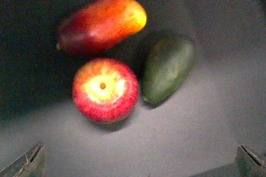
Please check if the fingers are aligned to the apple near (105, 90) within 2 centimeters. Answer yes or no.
No

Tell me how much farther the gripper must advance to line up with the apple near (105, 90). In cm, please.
About 12.7 centimeters

